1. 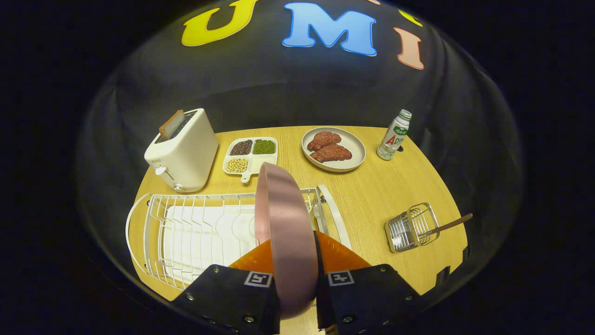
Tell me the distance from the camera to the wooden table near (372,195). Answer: Roughly 349mm
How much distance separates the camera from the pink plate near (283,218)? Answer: Roughly 89mm
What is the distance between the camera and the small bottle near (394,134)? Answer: Roughly 370mm
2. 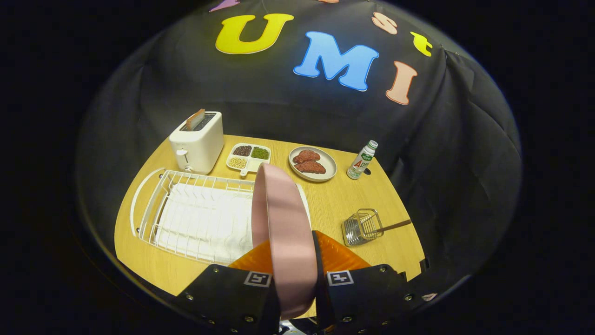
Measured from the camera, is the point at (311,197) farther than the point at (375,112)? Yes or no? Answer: No
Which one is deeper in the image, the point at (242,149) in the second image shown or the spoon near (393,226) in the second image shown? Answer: The point at (242,149) in the second image shown
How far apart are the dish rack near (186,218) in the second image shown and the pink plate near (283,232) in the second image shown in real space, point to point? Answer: Roughly 368mm
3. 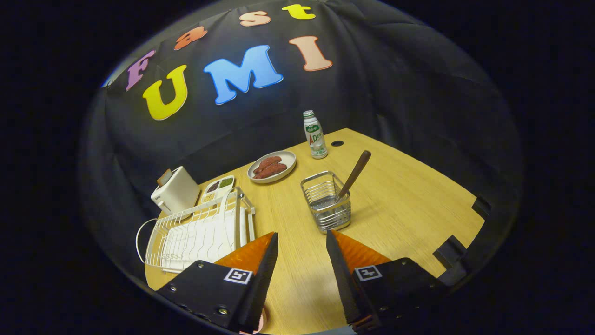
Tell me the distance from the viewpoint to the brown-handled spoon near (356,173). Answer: Roughly 207mm
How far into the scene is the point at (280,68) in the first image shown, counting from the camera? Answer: Roughly 395mm
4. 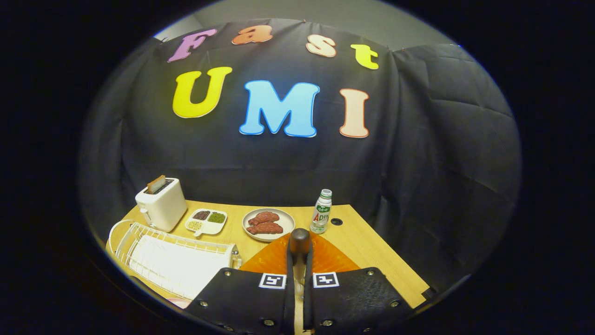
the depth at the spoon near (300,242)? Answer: Roughly 98mm
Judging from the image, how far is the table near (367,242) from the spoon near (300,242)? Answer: Roughly 495mm
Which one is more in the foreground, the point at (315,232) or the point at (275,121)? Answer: The point at (315,232)
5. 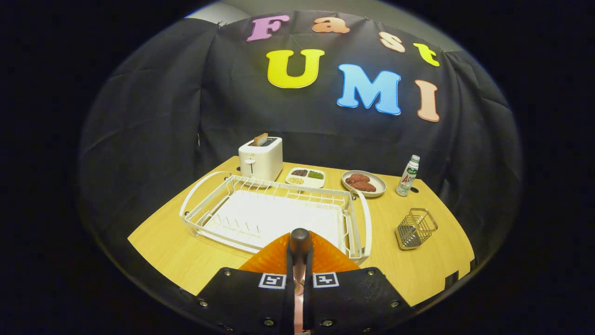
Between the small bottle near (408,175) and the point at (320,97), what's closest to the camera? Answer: The small bottle near (408,175)
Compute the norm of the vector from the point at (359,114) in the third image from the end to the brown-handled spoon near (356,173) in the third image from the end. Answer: Roughly 758mm
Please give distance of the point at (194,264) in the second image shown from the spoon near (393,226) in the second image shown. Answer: Roughly 474mm
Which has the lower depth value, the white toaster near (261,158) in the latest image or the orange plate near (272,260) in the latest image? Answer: The orange plate
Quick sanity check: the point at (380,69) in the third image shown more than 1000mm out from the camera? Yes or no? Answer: No
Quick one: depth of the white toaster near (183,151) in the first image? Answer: Roughly 243mm
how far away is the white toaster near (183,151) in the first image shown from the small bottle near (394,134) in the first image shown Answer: Roughly 533mm
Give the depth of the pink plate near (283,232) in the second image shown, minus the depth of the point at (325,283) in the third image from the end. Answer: -94mm
